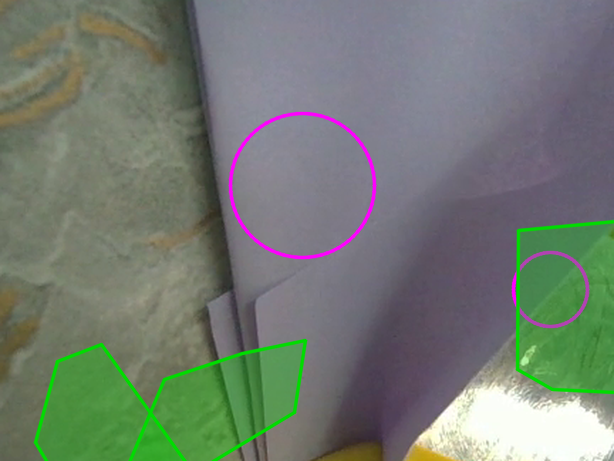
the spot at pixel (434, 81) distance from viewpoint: 72 millimetres
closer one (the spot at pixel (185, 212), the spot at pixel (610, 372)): the spot at pixel (185, 212)
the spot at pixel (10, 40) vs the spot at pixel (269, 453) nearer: the spot at pixel (10, 40)
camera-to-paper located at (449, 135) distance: 74 millimetres
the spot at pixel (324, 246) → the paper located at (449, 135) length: 22 millimetres
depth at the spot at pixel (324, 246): 74 millimetres
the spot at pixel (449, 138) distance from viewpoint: 74 millimetres
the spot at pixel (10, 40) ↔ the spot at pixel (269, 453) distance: 57 millimetres
